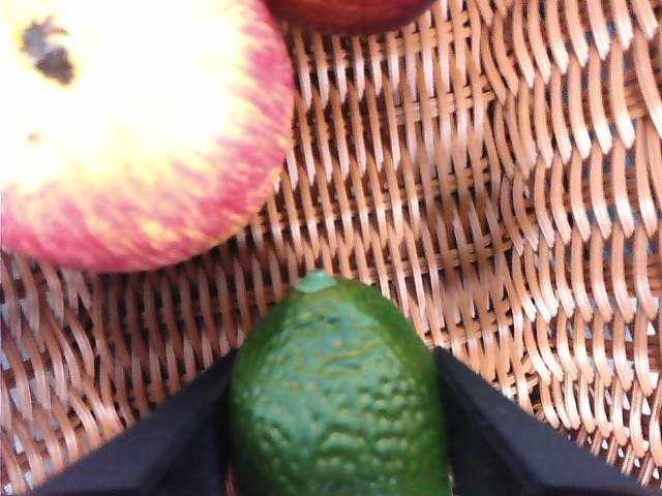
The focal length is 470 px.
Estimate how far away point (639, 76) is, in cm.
10.4
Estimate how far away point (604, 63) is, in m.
0.111
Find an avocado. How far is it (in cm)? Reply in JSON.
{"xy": [336, 404], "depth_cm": 8.3}
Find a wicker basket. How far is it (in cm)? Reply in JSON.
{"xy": [497, 207], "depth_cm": 14.7}
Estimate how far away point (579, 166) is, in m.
0.122
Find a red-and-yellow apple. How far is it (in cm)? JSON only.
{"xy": [125, 135], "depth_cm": 7.4}
